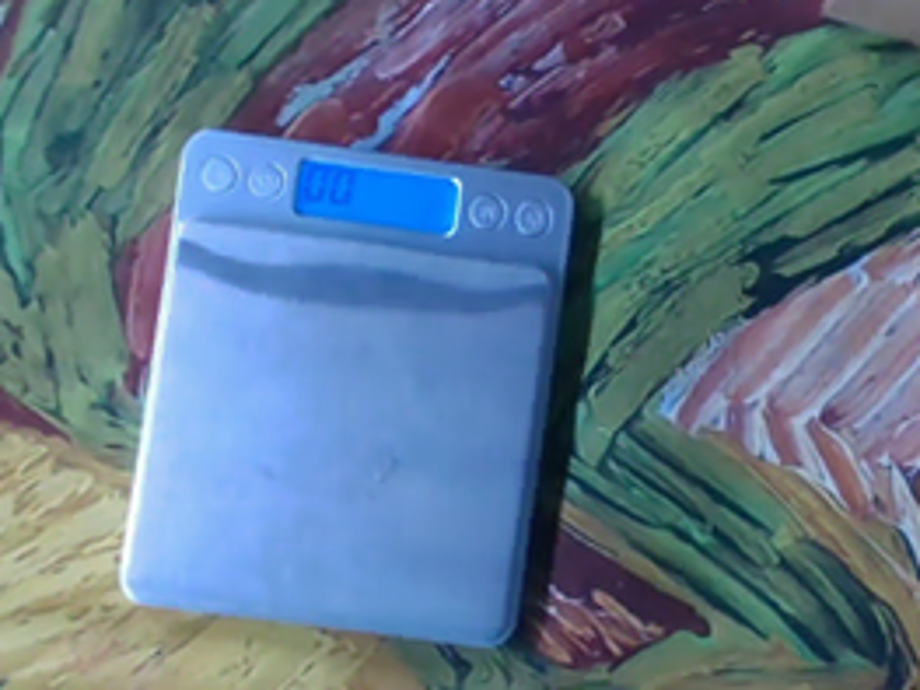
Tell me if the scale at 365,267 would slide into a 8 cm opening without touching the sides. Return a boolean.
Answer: False
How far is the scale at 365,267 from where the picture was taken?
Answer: Roughly 42 cm.
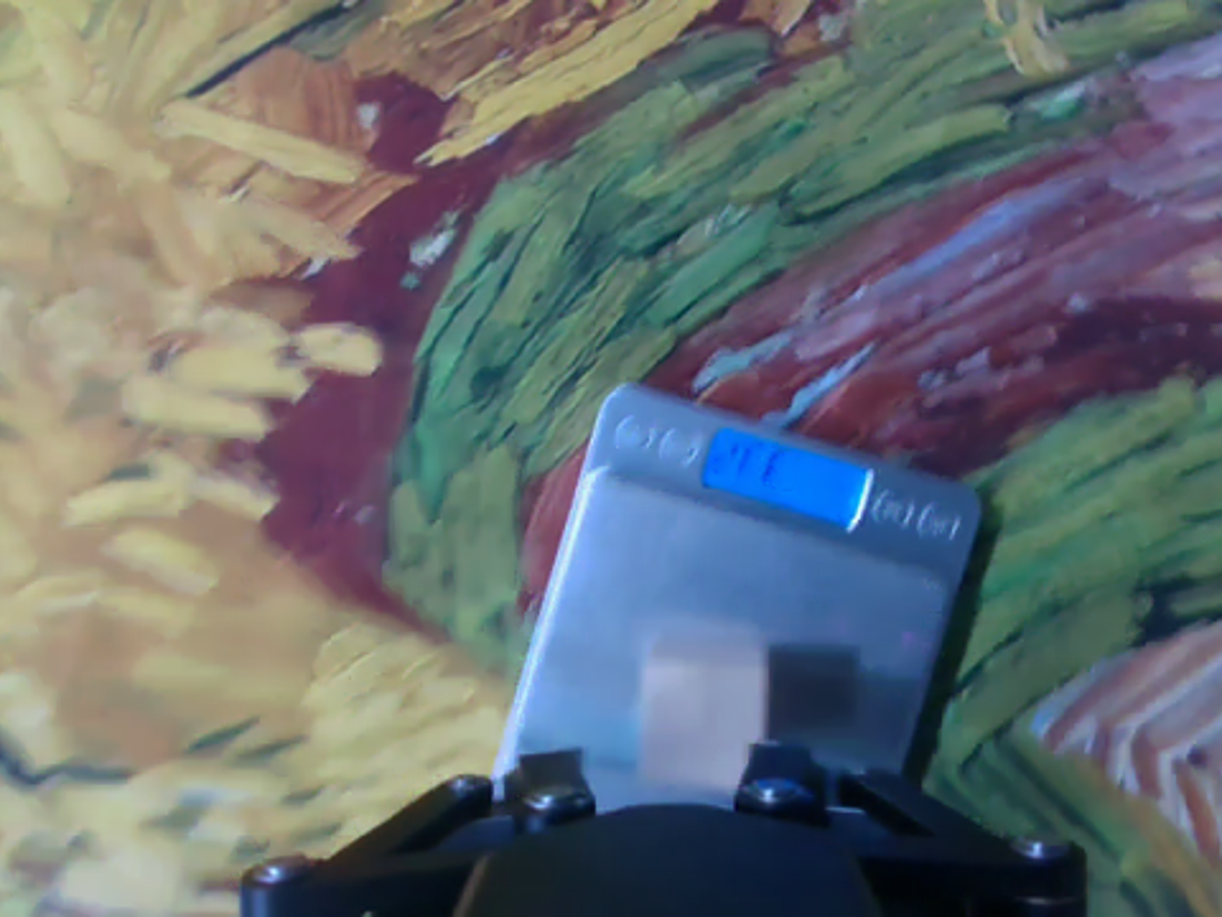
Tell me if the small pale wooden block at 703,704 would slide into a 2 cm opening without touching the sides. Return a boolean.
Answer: False
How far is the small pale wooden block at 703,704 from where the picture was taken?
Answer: Roughly 28 cm.
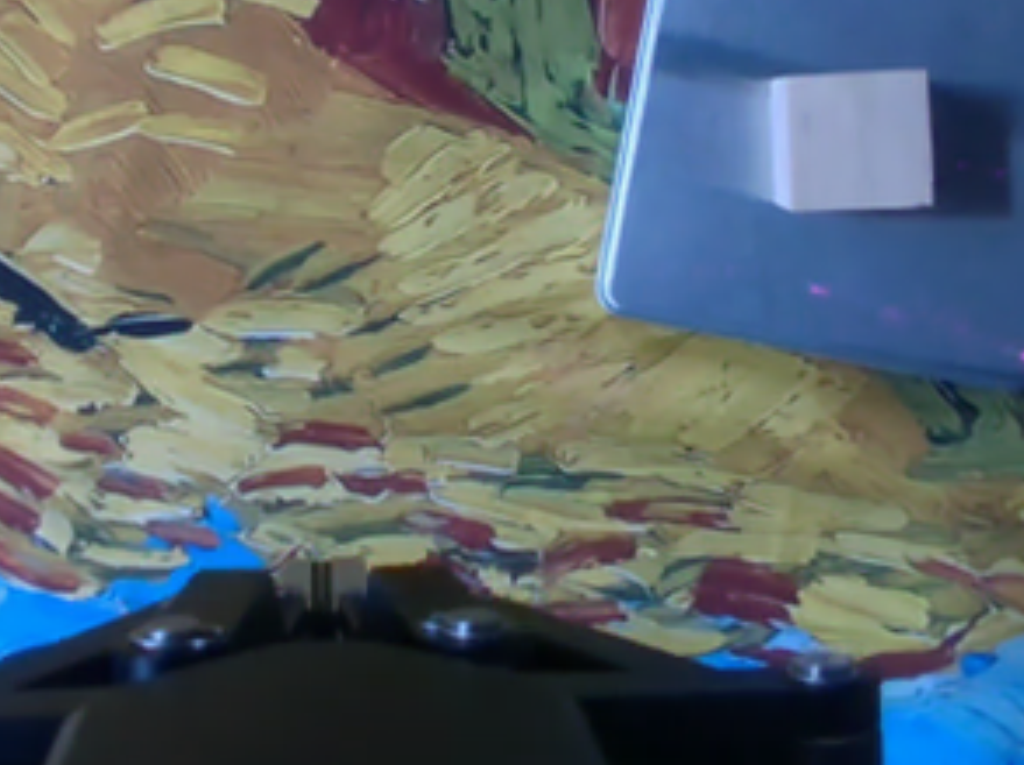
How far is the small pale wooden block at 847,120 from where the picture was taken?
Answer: Roughly 35 cm.
